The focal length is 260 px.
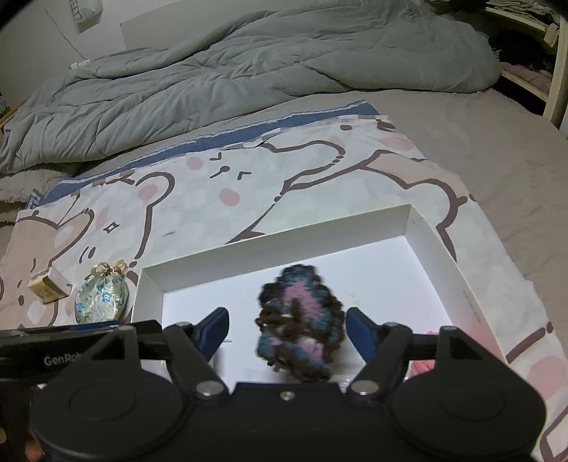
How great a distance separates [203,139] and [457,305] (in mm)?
563

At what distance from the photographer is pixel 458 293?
21.4 centimetres

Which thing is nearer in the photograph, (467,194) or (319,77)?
(467,194)

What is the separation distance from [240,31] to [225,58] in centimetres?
18.5

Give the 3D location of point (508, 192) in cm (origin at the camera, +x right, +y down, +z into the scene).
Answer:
(39.4, -9.8, 34.9)

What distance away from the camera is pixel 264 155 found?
447mm

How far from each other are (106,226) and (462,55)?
3.670ft

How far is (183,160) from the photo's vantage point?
0.466 meters

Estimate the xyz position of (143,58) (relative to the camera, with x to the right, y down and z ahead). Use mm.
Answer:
(-552, -712, 691)

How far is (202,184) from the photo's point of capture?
16.56 inches

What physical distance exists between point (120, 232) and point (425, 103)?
2.540 ft

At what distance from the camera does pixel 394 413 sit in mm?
45

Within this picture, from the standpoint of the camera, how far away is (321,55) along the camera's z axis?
586 mm

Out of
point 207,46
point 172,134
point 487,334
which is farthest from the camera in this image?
point 207,46

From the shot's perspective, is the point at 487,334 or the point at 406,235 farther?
the point at 406,235

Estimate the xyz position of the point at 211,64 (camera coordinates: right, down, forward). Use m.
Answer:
(-0.252, -0.588, 0.678)

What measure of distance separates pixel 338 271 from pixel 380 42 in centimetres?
81.9

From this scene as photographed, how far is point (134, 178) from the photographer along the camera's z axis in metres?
0.455

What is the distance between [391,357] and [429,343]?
2.2 cm

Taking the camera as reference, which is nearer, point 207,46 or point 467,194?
point 467,194

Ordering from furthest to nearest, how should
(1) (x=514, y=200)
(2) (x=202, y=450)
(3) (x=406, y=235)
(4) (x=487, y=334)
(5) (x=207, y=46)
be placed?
1. (5) (x=207, y=46)
2. (1) (x=514, y=200)
3. (3) (x=406, y=235)
4. (4) (x=487, y=334)
5. (2) (x=202, y=450)

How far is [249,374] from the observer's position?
8.89 inches

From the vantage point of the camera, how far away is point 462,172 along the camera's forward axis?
1.287 ft
